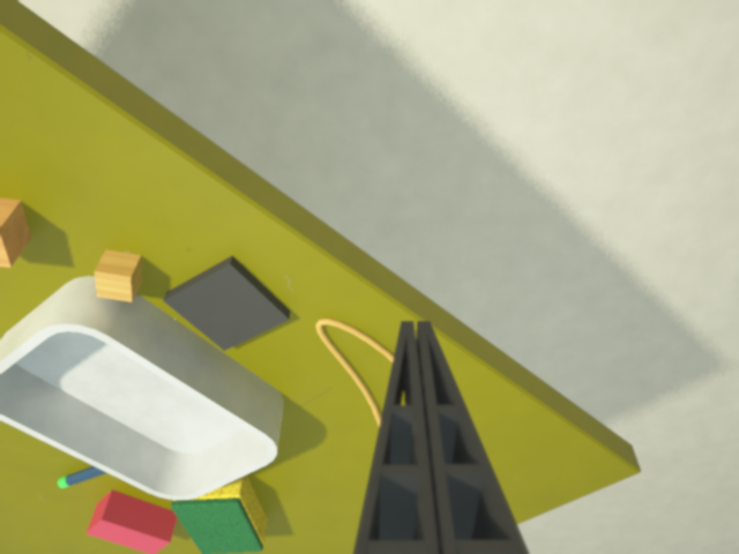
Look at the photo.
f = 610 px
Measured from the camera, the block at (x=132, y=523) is 55.3 cm away.
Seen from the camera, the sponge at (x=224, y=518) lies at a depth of 52.6 cm.
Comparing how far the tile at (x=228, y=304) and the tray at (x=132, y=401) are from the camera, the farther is the tray.
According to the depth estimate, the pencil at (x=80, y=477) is 53.0 cm from the camera.
